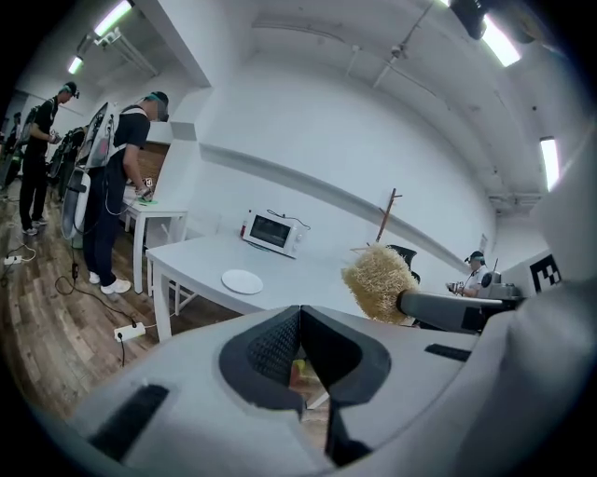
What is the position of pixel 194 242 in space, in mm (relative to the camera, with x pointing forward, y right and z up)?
(616, -525, -23)

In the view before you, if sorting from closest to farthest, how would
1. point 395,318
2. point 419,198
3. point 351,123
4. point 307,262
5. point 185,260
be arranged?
point 395,318 → point 185,260 → point 307,262 → point 351,123 → point 419,198

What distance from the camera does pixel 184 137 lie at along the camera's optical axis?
1.089 metres

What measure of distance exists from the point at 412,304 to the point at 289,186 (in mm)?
1452

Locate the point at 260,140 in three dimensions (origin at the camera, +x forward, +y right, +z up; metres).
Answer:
(1.205, -0.376, 0.974)

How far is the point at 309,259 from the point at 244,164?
120.0 cm

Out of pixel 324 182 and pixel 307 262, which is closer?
pixel 307 262

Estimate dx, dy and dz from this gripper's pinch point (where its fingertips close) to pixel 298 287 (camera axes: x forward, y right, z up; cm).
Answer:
(50.1, -0.7, -16.8)

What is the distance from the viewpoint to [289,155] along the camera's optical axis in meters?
1.238

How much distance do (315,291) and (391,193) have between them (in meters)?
1.357

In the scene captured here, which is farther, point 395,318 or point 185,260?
point 185,260

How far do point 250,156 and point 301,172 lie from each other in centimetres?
55.0

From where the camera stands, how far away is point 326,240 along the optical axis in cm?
148.8

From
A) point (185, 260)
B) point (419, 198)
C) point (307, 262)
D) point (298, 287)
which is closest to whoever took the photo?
point (185, 260)

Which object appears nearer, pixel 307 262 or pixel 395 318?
pixel 395 318

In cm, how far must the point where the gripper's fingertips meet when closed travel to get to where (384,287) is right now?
7.6

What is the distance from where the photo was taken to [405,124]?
120.0 cm

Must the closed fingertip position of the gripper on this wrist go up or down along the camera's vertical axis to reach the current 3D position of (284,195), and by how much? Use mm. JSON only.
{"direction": "up", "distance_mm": 500}

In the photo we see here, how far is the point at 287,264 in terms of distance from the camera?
878mm

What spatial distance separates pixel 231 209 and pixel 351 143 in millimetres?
1427

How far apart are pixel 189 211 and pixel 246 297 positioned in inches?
46.62

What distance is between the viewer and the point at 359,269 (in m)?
0.136

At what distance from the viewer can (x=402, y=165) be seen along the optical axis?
4.194ft

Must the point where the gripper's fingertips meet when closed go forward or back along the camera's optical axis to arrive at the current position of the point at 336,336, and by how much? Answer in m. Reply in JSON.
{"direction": "back", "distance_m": 0.039}

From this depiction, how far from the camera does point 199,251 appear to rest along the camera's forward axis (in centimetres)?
55.8

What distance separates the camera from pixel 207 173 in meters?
1.355

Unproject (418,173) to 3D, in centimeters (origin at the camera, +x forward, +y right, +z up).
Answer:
(129.4, 142.8, 77.3)
